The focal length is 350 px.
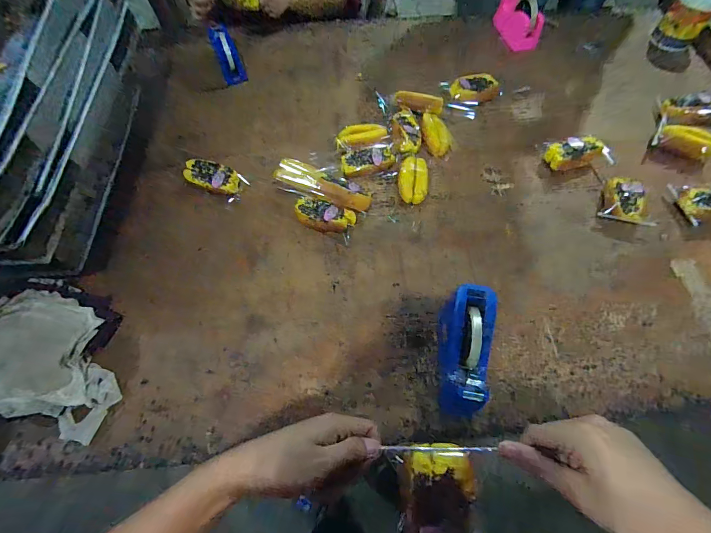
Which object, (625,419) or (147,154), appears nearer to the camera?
(625,419)

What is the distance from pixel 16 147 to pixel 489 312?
75.4cm

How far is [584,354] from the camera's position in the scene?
2.053 feet

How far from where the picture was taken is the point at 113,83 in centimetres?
72.4

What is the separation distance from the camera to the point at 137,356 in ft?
2.109

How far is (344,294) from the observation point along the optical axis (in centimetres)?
69.4

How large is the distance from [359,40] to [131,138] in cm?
70.1

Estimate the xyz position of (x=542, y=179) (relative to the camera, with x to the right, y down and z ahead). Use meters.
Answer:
(0.427, -0.199, 0.792)

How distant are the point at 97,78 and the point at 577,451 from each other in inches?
37.03

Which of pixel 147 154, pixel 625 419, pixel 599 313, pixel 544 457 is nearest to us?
pixel 544 457

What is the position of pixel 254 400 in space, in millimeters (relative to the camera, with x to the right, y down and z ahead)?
(-177, 234, 607)

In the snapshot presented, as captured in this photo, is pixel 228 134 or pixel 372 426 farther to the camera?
pixel 228 134

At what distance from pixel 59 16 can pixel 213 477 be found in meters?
0.770

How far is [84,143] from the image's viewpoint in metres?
0.637

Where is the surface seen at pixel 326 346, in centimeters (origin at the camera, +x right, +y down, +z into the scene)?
(-5.4, 15.0, 65.3)

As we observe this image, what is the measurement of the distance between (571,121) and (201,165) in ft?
2.895

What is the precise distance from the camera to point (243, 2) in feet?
2.884

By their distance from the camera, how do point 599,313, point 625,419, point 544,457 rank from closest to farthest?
1. point 544,457
2. point 625,419
3. point 599,313

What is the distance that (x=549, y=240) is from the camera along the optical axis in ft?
2.394

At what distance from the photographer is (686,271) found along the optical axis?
0.690m

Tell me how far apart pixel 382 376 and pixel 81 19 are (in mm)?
852

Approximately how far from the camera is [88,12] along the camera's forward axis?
65.7 cm

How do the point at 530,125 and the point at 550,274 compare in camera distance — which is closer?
the point at 550,274
